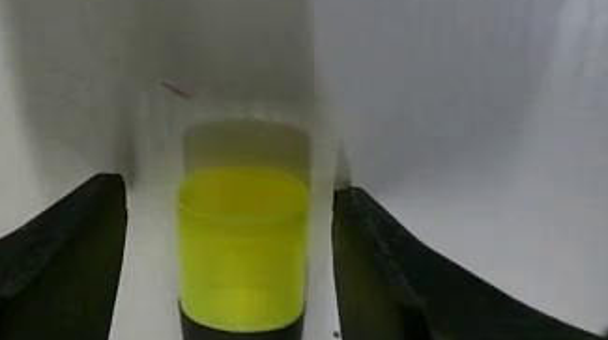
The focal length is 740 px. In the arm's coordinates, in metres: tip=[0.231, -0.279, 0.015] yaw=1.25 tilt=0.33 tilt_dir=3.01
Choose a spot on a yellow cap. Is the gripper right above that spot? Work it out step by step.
Yellow cap: pixel (244, 217)
Where the gripper would land: (224, 195)
Gap right in the image: about 0.005 m
Gap up in the image: about 0.002 m
Image right, in the arm's axes = (cos(yaw), sin(yaw)) = (cos(1.25), sin(1.25)) = (0.315, 0.949)
Image up, in the arm's axes = (-sin(yaw), cos(yaw)) = (-0.949, 0.315)
Move = gap right * image right + gap up * image up = 0.005 * (0.315, 0.949) + 0.002 * (-0.949, 0.315) = (0.000, 0.005) m
Target = tip + move = (0.231, -0.279) + (0.000, 0.005) = (0.231, -0.274) m
Distance to move = sqrt(0.000^2 + 0.005^2) = 0.005 m
Lined up (within 0.02 m)? 0.005 < 0.02, so yes
